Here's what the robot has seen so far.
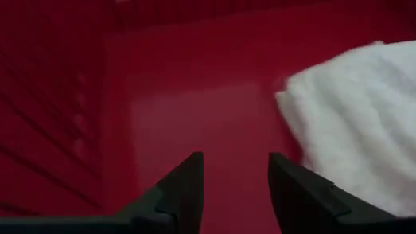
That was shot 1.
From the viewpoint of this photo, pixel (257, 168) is 207 millimeters away.
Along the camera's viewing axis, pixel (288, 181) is 82 millimeters out.
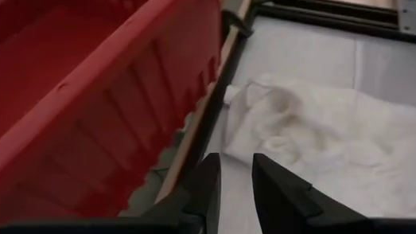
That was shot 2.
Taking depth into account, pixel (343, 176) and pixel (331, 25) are 323 millimeters apart.
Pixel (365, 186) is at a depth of 350 millimeters.
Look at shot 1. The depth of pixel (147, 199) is 65 millimeters.
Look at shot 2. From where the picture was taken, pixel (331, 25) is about 520 millimeters away.
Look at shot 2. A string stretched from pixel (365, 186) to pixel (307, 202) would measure 356 millimeters.
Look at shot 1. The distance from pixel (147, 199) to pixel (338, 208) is 47 millimeters.
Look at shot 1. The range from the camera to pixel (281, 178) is 88 millimeters.
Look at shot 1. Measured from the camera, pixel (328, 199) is 65 millimeters away.
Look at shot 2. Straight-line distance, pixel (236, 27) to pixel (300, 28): 148 millimeters.
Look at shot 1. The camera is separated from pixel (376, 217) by 56 millimeters.
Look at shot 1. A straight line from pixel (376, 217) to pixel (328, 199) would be 11 millimeters long.
